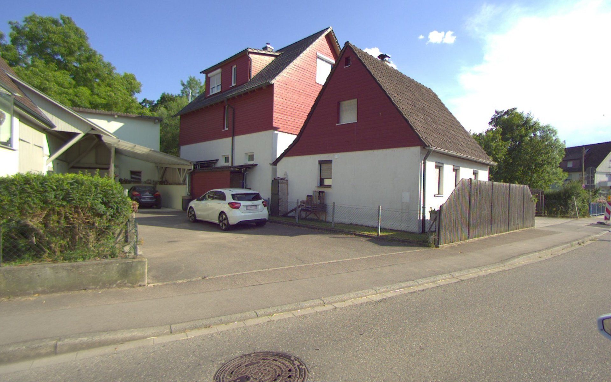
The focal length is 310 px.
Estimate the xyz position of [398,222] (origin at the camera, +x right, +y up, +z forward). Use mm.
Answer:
(3110, -948, 10740)

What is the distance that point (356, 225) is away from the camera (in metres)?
12.0

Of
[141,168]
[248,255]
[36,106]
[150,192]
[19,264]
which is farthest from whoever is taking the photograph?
[141,168]

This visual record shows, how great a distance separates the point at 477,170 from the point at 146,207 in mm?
17963

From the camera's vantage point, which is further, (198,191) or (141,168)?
(141,168)

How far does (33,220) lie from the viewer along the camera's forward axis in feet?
13.8

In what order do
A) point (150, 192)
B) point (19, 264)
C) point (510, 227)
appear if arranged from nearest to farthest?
point (19, 264)
point (510, 227)
point (150, 192)

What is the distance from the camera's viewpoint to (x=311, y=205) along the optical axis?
42.2 feet

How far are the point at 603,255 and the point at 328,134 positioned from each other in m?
9.40

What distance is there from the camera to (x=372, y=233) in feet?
35.4

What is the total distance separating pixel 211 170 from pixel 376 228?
11031mm

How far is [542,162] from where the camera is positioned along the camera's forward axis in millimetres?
30928

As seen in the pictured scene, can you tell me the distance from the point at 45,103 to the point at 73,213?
15378 millimetres

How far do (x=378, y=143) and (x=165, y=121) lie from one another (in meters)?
42.7

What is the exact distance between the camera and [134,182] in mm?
25107

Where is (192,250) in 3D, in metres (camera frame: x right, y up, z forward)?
(-3.20, -1.51, 8.69)

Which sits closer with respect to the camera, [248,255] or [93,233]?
[93,233]

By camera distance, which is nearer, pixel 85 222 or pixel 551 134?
pixel 85 222

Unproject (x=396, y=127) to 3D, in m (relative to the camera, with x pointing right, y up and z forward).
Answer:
(3.03, 2.19, 10.76)

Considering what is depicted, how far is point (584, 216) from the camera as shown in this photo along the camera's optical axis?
21.1m

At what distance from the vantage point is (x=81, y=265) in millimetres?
4844

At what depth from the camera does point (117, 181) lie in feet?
70.8

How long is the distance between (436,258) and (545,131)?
3929 cm
